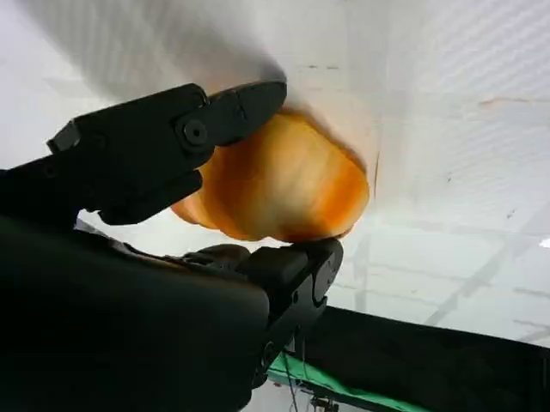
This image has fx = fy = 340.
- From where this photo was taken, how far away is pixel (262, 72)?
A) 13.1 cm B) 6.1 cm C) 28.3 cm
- A
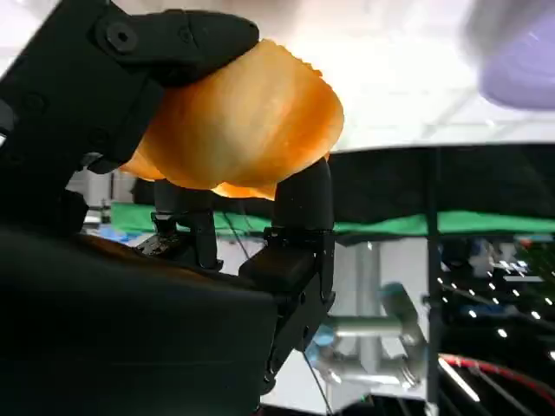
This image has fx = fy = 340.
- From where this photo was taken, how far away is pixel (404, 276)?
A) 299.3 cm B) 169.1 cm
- B
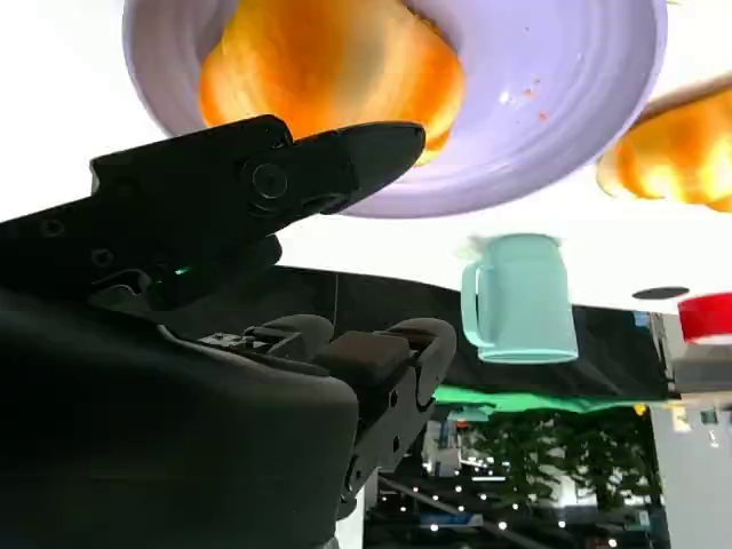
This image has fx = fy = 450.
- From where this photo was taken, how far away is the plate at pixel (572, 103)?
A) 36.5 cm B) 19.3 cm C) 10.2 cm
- B
